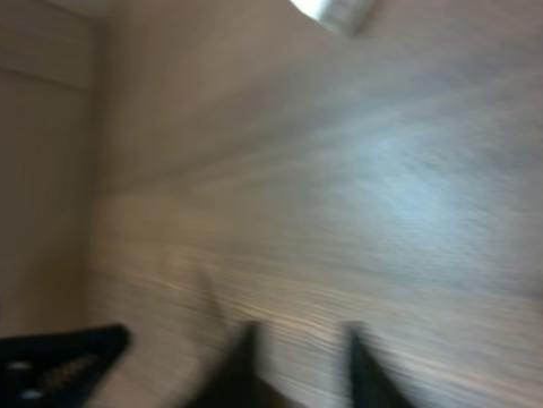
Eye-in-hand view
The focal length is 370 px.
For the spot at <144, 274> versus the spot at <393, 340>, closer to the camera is the spot at <393, 340>.
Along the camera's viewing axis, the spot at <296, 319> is 9.3 inches out.
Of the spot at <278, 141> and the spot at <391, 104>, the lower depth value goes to the spot at <391, 104>.
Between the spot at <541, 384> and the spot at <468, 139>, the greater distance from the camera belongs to the spot at <468, 139>.
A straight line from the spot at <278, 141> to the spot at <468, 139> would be 5.1 inches long.
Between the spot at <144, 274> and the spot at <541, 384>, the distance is 14.7 inches.
